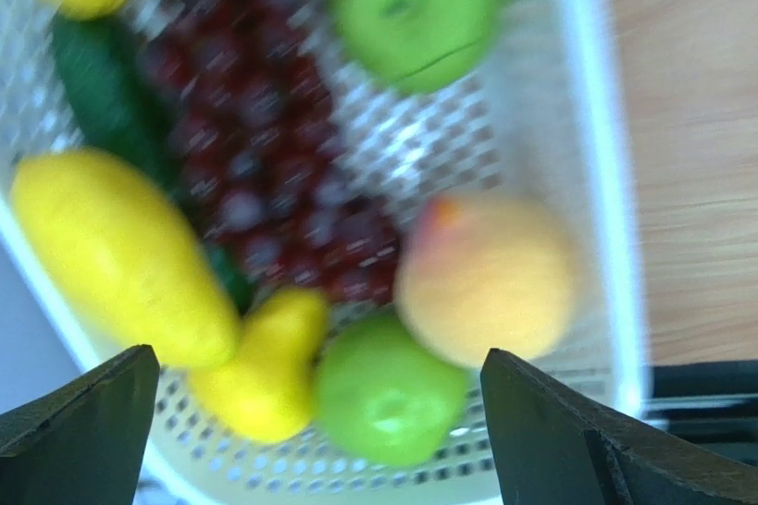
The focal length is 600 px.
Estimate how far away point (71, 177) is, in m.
0.240
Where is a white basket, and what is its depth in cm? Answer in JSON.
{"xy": [522, 129], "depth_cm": 26.9}
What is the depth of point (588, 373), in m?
0.267
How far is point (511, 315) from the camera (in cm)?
23.9
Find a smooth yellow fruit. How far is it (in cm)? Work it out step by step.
Pixel: (106, 230)
Endpoints: (58, 153), (192, 367)
Size in the image = sqrt((192 - 58)**2 + (367 - 153)**2) = 252 px
Physical size ~ 10.7 cm
Distance = focal length * physical size / size in the image = 600 * 10.7 / 252 = 25.5 cm
